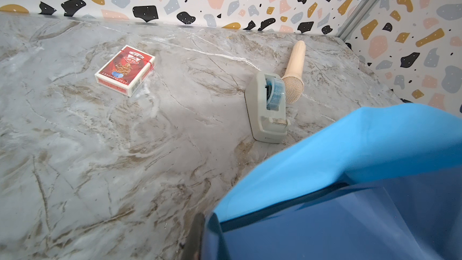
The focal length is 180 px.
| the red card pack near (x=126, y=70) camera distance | 300 mm. |
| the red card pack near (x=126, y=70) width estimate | 89 mm. |
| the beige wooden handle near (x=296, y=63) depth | 398 mm. |
